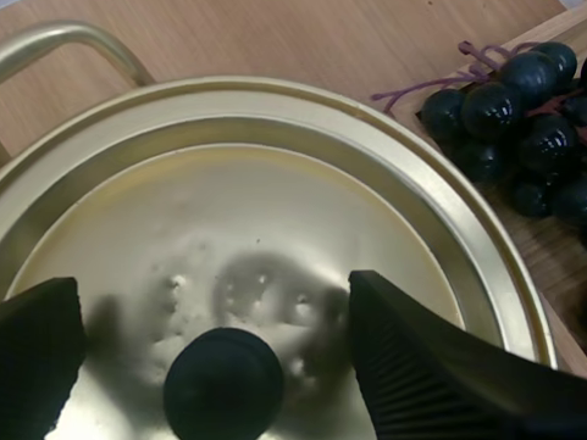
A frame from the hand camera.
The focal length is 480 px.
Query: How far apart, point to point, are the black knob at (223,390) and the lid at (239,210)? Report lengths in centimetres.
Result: Roughly 5.4 cm.
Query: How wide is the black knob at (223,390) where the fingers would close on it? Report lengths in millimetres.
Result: Around 26 mm, I'd say.
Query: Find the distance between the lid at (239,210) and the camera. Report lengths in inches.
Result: It's about 5.4 in away.
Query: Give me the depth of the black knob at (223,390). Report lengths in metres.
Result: I'd estimate 0.096 m.
